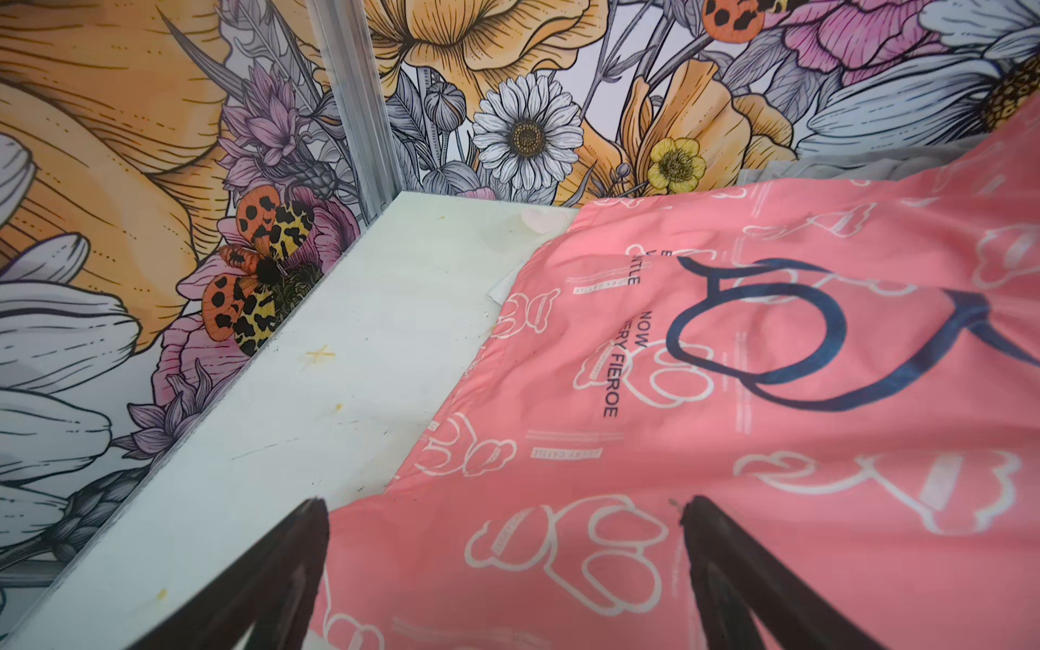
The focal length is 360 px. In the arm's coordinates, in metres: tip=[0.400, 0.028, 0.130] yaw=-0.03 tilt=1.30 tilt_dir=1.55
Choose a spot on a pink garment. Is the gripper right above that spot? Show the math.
Pink garment: pixel (467, 567)
Going straight down, the gripper lands at: (508, 572)
Gap right in the image ≈ -0.014 m
Gap up in the image ≈ 0.003 m
Image right, in the arm's axes = (cos(yaw), sin(yaw)) = (cos(-0.03), sin(-0.03)) = (1.000, -0.030)
Image up, in the arm's axes = (-sin(yaw), cos(yaw)) = (0.030, 1.000)
Move = gap right × image right + gap up × image up = -0.014 × (1.000, -0.030) + 0.003 × (0.030, 1.000) = (-0.014, 0.003) m
New position = tip + move = (0.400, 0.028) + (-0.014, 0.003) = (0.386, 0.031) m
Distance to move = √((-0.014)² + 0.003²) = 0.014 m
Lined up (within 0.02 m)? 0.014 < 0.02, so yes
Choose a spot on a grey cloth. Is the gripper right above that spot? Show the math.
Grey cloth: pixel (894, 163)
Going straight down, the gripper lands at: (508, 572)
Gap right in the image ≈ 0.302 m
Gap up in the image ≈ 0.240 m
Image right, in the arm's axes = (cos(yaw), sin(yaw)) = (cos(-0.03), sin(-0.03)) = (1.000, -0.030)
Image up, in the arm's axes = (-sin(yaw), cos(yaw)) = (0.030, 1.000)
Move = gap right × image right + gap up × image up = 0.302 × (1.000, -0.030) + 0.240 × (0.030, 1.000) = (0.309, 0.231) m
New position = tip + move = (0.400, 0.028) + (0.309, 0.231) = (0.709, 0.259) m
Distance to move = √(0.309² + 0.231²) = 0.386 m
Lined up (within 0.02 m)? 0.386 ≥ 0.02, so no
